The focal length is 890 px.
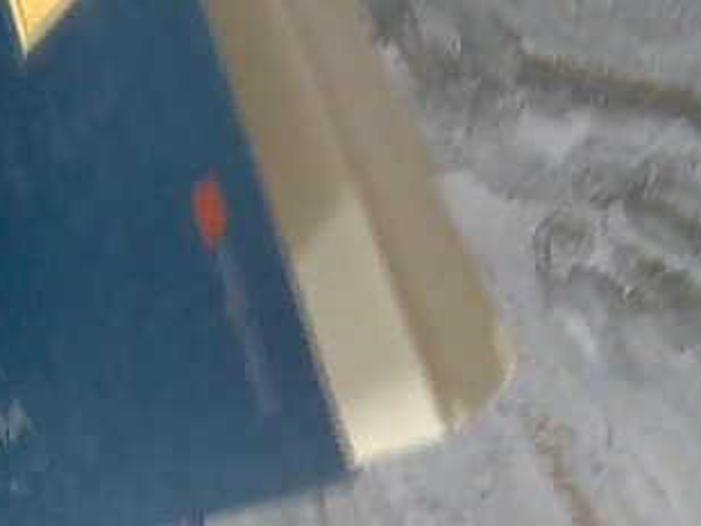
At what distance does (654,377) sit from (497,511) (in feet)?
0.299

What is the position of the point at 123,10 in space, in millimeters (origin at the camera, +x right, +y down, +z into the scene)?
(-30, -34, 118)

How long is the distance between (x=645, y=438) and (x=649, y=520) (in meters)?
0.023

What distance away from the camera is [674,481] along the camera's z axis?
239mm

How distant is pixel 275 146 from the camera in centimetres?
12.1

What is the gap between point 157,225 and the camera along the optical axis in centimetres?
12.0

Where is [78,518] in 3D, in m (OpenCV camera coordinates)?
(-0.045, 0.042, 0.147)

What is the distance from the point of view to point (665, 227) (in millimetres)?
241

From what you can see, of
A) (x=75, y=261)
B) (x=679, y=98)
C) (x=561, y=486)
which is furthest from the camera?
(x=561, y=486)

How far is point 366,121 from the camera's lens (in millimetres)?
124

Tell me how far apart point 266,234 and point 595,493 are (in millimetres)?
196

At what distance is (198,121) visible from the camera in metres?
0.111

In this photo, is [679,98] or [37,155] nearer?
[37,155]

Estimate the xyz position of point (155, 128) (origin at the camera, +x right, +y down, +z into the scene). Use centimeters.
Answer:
(-2.6, -1.8, 11.7)

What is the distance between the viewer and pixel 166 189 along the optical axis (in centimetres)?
11.7

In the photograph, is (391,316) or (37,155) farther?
(37,155)

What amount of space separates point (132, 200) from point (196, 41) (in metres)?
0.026

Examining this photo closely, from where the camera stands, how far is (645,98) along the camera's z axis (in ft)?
0.812

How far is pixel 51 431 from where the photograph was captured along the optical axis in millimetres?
149

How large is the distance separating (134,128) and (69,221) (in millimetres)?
24

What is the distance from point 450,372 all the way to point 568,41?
0.186 m

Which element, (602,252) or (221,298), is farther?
(602,252)

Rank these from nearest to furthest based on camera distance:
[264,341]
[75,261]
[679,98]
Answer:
[264,341] < [75,261] < [679,98]
